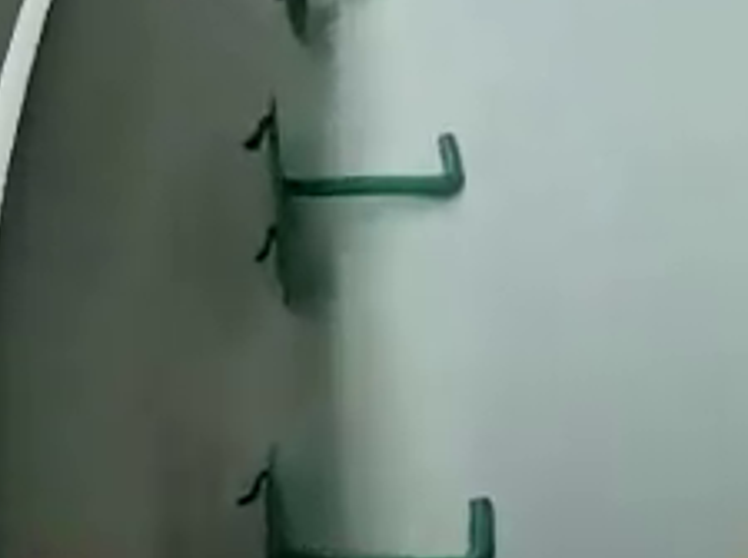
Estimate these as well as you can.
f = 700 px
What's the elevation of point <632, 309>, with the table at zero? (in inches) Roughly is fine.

roughly 0 in

